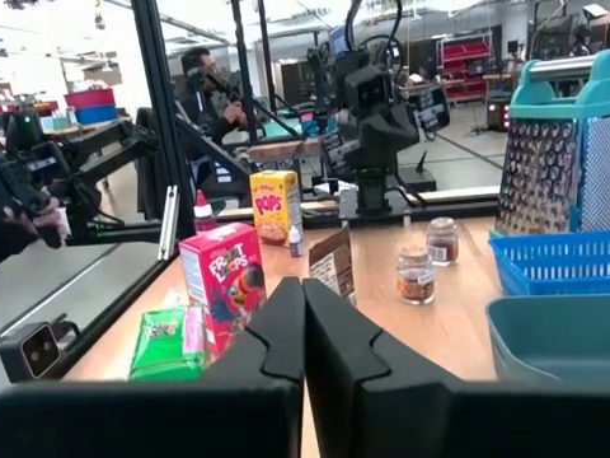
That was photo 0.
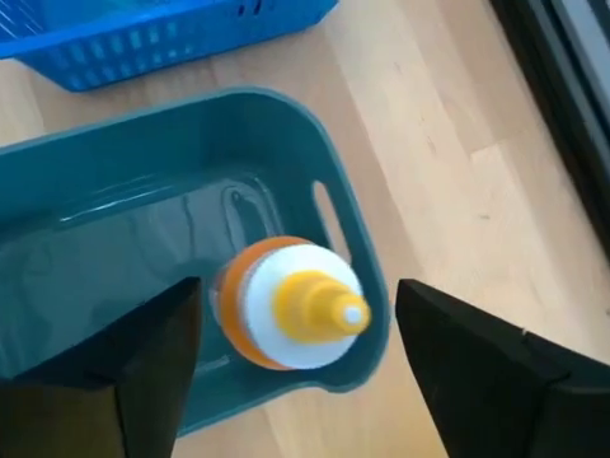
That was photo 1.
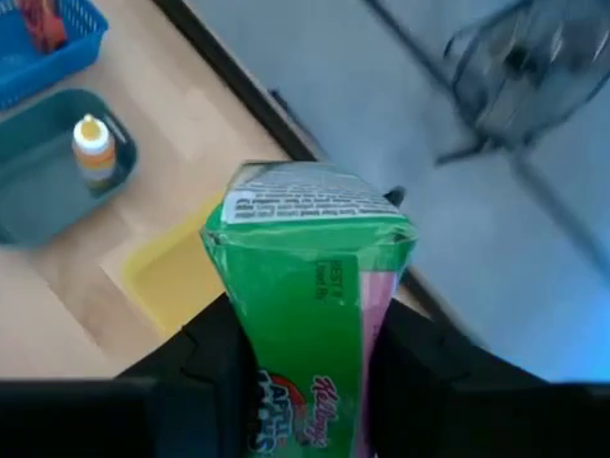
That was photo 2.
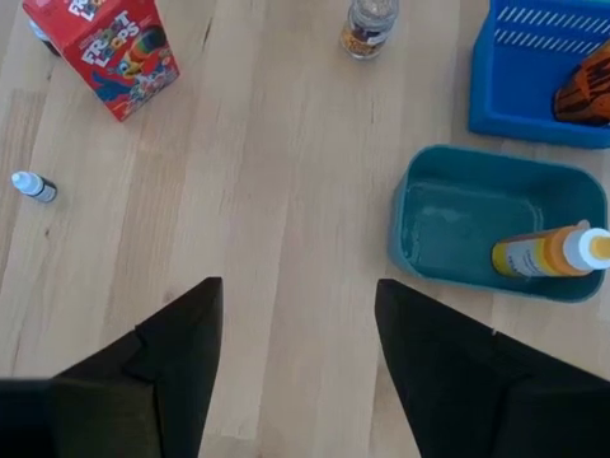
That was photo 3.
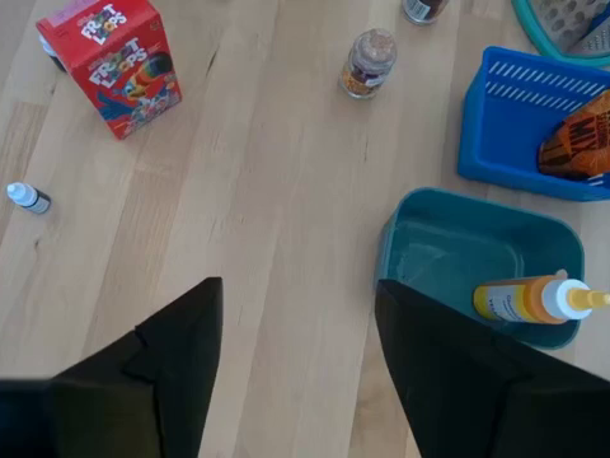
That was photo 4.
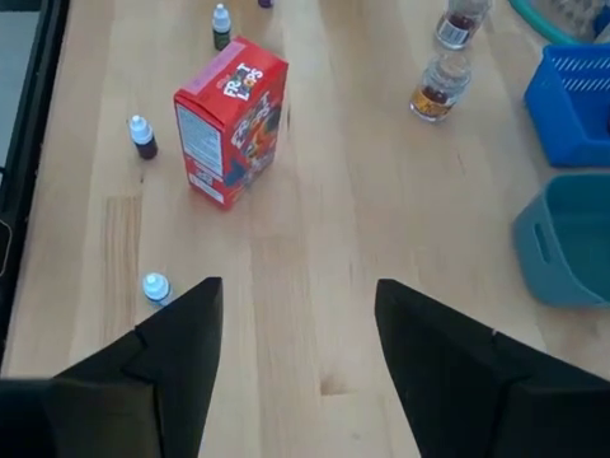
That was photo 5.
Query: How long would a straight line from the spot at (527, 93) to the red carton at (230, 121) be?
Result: 34.8cm
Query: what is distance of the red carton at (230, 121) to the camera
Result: 25.4cm
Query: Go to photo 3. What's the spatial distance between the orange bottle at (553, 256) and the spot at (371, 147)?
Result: 16.6cm
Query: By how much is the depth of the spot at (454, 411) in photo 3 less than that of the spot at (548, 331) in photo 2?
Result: 154.7cm
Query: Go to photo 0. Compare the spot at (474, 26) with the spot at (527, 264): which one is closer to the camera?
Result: the spot at (527, 264)
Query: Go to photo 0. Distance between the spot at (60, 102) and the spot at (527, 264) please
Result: 440.2cm
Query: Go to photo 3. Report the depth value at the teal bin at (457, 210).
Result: 38.1cm
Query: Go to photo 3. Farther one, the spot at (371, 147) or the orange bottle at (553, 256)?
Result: the spot at (371, 147)
